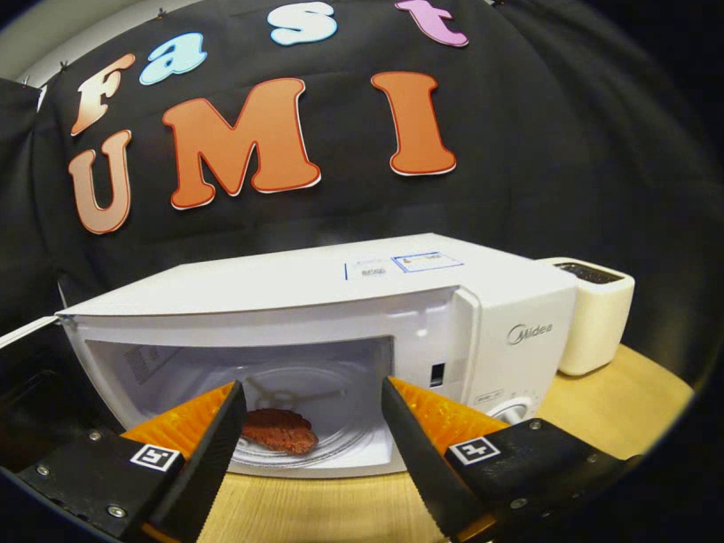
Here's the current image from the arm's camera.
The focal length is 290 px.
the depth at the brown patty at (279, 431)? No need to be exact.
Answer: The camera is 27 centimetres from the brown patty at (279, 431).
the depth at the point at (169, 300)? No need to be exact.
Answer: The camera is 19 centimetres from the point at (169, 300).
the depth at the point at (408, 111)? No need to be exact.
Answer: The camera is 53 centimetres from the point at (408, 111).
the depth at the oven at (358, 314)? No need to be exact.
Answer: The camera is 16 centimetres from the oven at (358, 314).
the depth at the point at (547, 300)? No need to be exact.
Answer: The camera is 14 centimetres from the point at (547, 300).
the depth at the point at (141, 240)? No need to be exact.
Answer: The camera is 53 centimetres from the point at (141, 240).
